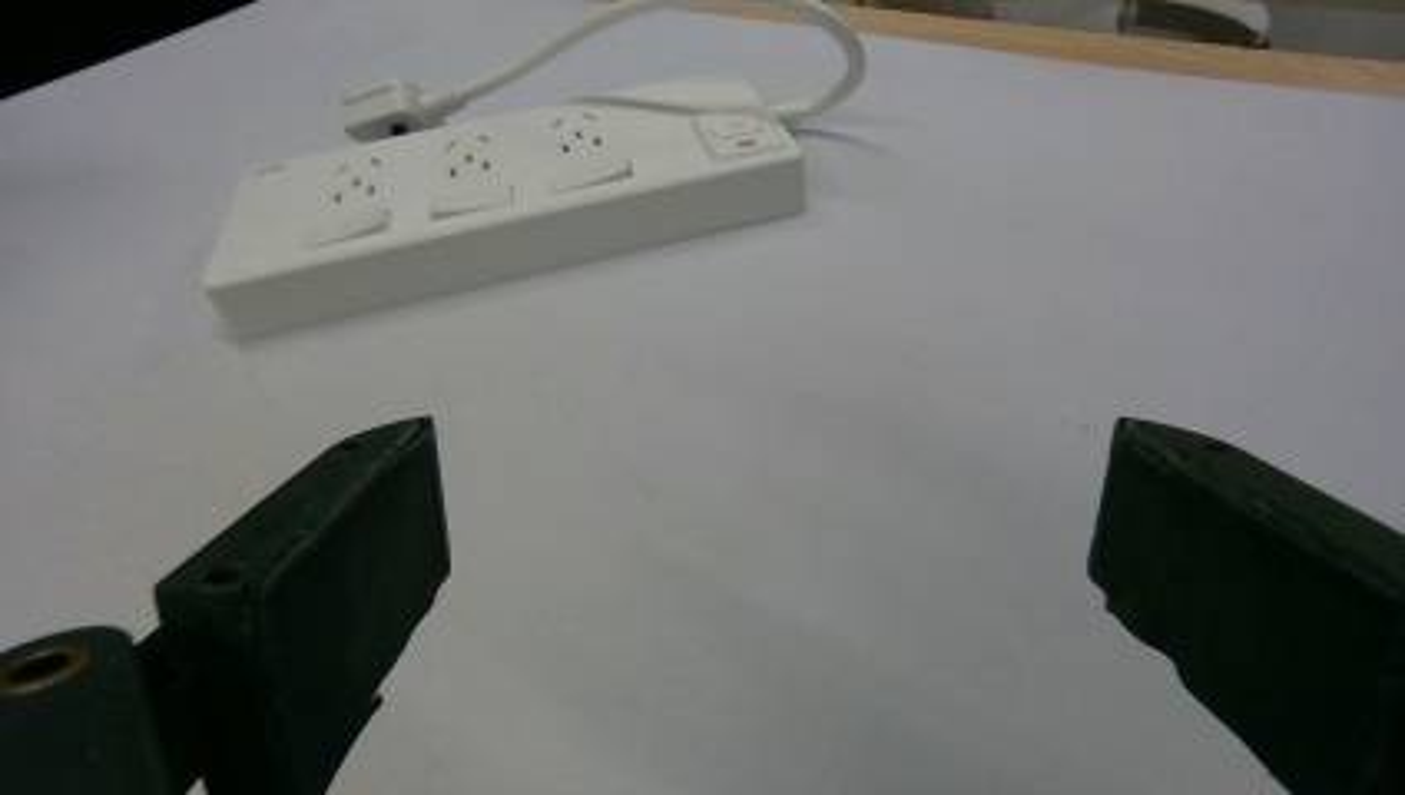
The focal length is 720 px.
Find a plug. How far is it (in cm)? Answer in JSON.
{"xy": [382, 107], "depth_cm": 30.3}
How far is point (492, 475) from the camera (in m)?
0.200
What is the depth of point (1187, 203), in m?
0.260
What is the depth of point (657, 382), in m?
0.220
